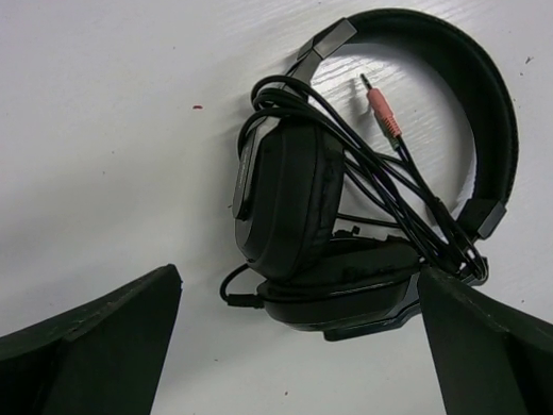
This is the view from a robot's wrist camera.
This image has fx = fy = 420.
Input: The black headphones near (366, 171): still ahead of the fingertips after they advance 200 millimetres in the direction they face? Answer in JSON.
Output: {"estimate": false}
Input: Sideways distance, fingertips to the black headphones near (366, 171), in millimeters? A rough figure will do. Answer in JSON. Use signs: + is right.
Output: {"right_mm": 34}
